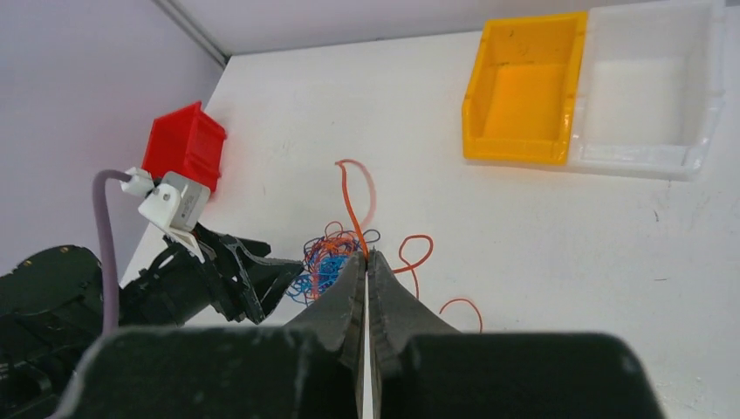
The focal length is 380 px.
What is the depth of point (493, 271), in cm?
43.9
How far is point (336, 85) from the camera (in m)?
0.68
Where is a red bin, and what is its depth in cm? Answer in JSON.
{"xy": [165, 156], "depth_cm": 70.7}
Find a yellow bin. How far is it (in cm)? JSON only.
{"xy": [520, 95], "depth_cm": 51.4}
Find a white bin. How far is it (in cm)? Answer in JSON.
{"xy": [648, 100], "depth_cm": 44.4}
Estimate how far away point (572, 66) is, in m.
0.42
